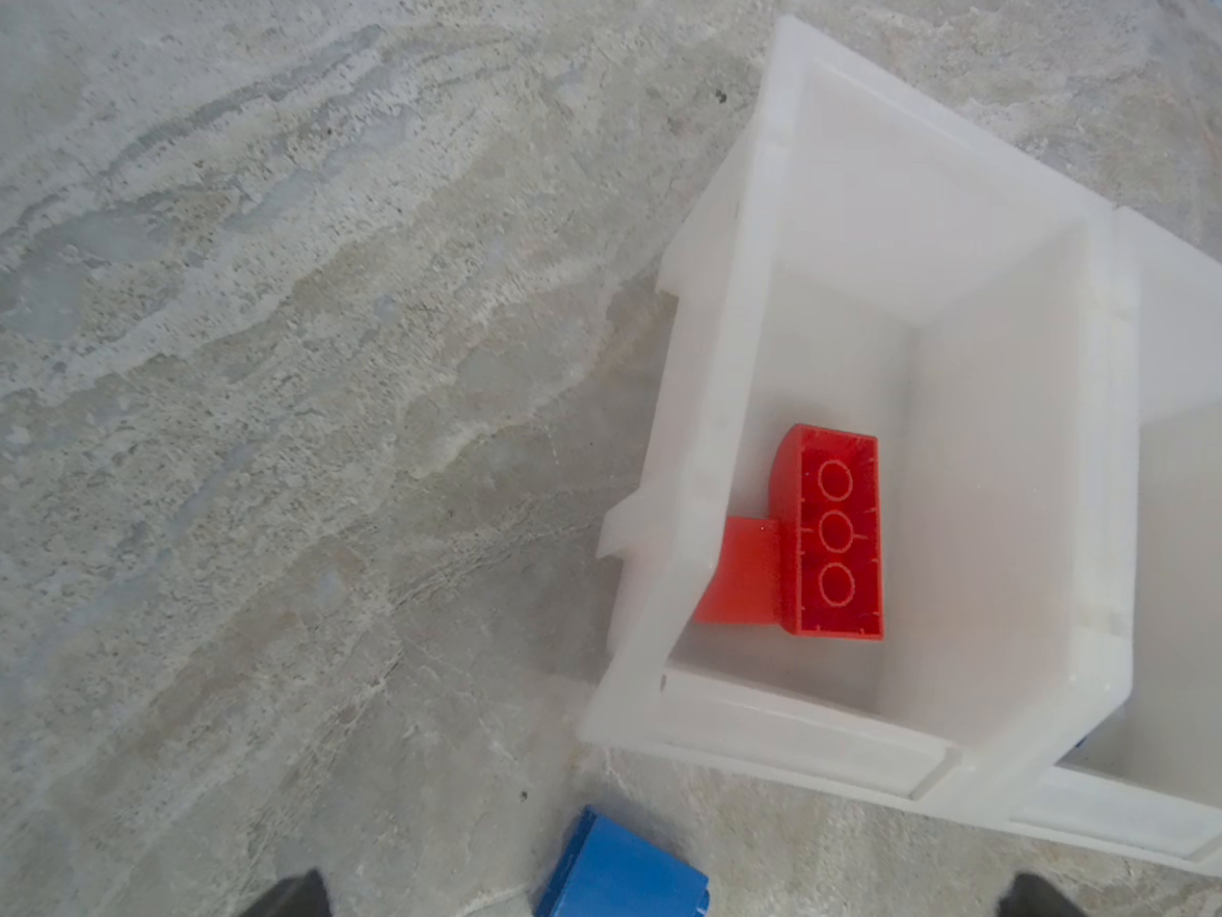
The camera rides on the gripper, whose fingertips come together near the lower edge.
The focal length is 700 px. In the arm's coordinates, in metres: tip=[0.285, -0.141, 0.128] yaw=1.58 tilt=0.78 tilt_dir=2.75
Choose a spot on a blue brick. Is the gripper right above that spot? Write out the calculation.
Blue brick: pixel (617, 895)
Going straight down, the gripper lands at: (520, 786)
Error right in the picture ~ 0.025 m
Error up in the picture ~ -0.025 m
Picture right, in the arm's axes = (cos(yaw), sin(yaw)) = (cos(1.58), sin(1.58)) = (-0.009, 1.000)
Picture up, in the arm's axes = (-sin(yaw), cos(yaw)) = (-1.000, -0.009)
Move = error right * picture right + error up * picture up = 0.025 * (-0.009, 1.000) + (-0.025) * (-1.000, -0.009) = (0.025, 0.025) m
New position = tip + move = (0.285, -0.141) + (0.025, 0.025) = (0.310, -0.116) m
Length of the move = sqrt(0.025**2 + 0.025**2) = 0.035 m
Lined up (within 0.02 m)? 0.035 >= 0.02, so no
